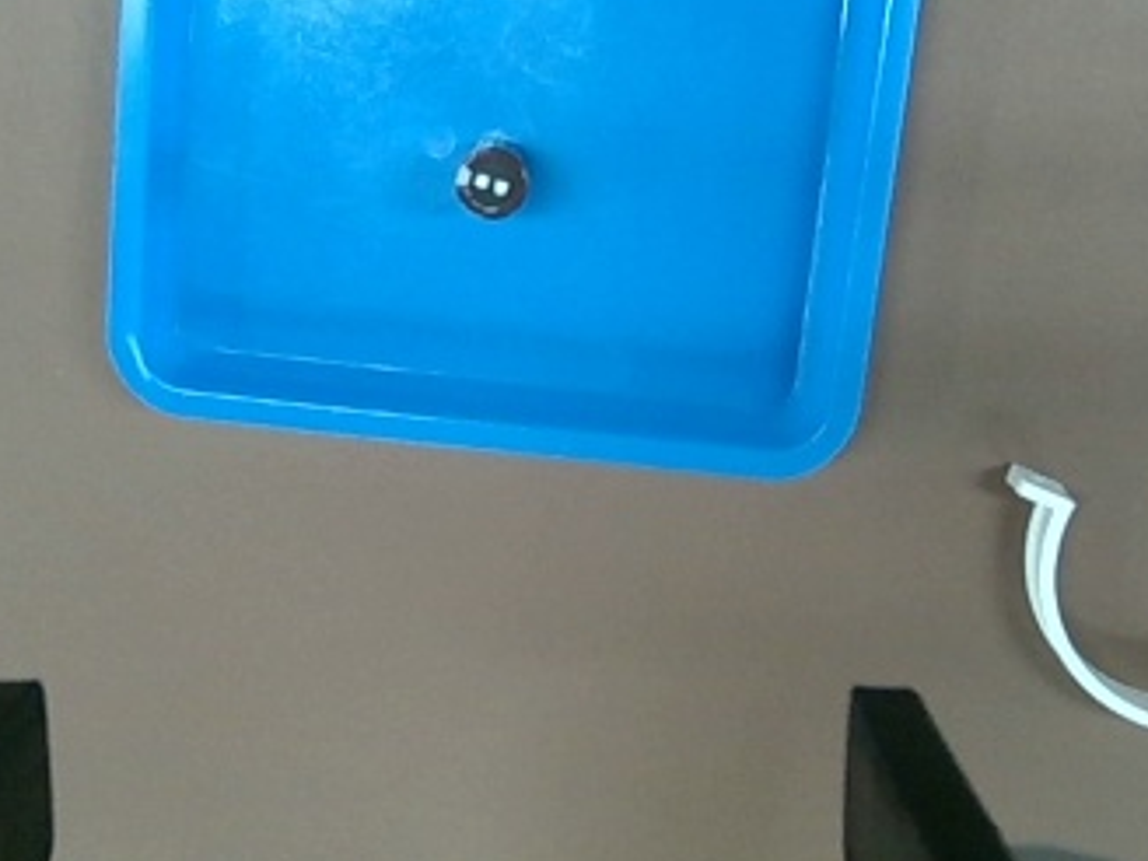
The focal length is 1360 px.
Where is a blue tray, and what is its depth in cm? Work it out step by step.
Location: (369, 8)
Opposite edges: (118, 101), (894, 180)
Span in pixels = sqrt((894 - 118)^2 + (180 - 101)^2) = 780 px
True span: about 33.5 cm
Depth = focal length * true span / span in pixels = 1360 * 33.5 / 780 = 58.4 cm
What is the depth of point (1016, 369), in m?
0.616
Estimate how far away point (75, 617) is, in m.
0.654
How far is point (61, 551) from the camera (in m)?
0.648
